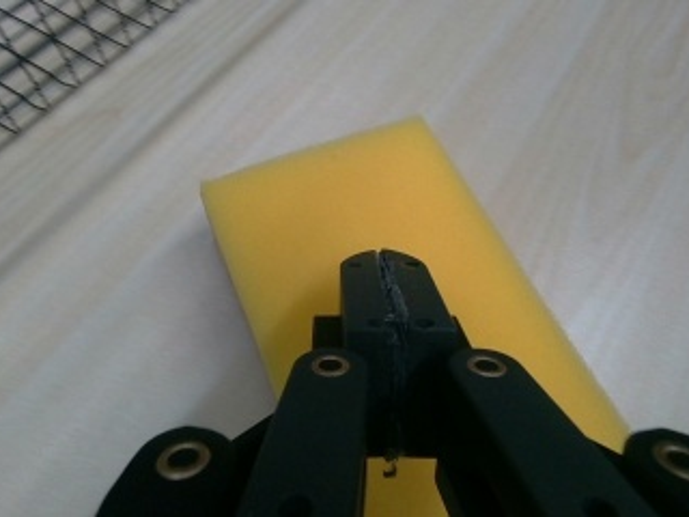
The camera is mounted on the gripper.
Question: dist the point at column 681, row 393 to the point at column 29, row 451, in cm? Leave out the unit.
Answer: 18.8

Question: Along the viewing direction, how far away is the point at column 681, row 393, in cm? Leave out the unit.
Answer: 14.4

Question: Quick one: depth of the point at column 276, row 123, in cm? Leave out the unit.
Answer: 17.2

